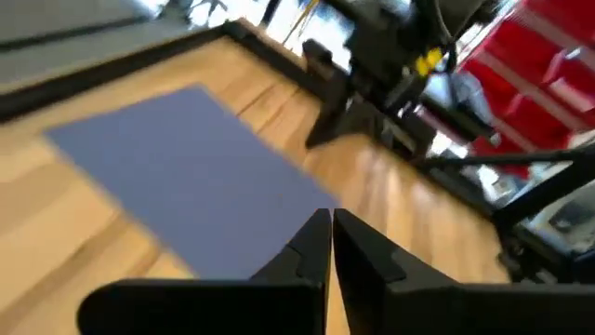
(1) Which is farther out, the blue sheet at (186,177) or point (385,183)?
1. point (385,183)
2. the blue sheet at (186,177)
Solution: 1
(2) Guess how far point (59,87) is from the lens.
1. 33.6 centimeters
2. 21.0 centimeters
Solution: 1
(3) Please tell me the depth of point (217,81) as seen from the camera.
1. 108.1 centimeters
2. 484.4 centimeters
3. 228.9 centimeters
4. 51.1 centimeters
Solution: 4
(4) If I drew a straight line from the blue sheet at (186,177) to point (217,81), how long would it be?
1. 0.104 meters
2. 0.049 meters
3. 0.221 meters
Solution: 3
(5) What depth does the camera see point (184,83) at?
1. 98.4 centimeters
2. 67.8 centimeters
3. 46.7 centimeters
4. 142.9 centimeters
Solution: 3
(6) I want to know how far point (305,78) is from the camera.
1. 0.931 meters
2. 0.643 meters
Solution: 2
